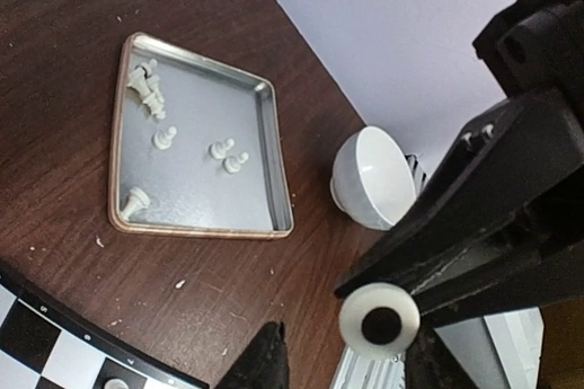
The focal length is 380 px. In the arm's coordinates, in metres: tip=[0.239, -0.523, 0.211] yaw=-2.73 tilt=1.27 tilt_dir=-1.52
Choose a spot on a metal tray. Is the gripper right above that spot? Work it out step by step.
Metal tray: pixel (217, 103)
Spot straight below the gripper: (347, 339)
Offset right in the image ≈ 0.025 m (as if seen from straight overhead; perspective puts the point's pixel left of the landing spot)
Offset up in the image ≈ 0.231 m
Image right, in the arm's axes = (cos(yaw), sin(yaw)) = (cos(-2.73), sin(-2.73)) = (-0.916, -0.400)
Image up, in the arm's axes = (-sin(yaw), cos(yaw)) = (0.400, -0.916)
Move = offset right · image right + offset up · image up = 0.025 · (-0.916, -0.400) + 0.231 · (0.400, -0.916) = (0.070, -0.222) m
New position = tip + move = (0.239, -0.523) + (0.070, -0.222) = (0.309, -0.745) m
Length of the move = √(0.070² + (-0.222)²) = 0.233 m
Lined up (within 0.02 m)? 0.233 ≥ 0.02, so no
